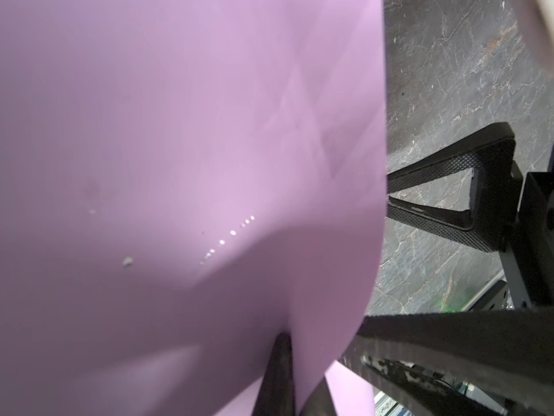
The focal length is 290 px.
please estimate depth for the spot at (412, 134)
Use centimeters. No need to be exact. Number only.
22
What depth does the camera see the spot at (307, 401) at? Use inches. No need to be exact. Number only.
3
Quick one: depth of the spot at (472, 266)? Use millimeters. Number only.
334
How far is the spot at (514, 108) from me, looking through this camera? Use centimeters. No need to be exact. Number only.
28
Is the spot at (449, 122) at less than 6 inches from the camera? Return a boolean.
false
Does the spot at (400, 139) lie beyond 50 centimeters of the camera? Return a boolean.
false
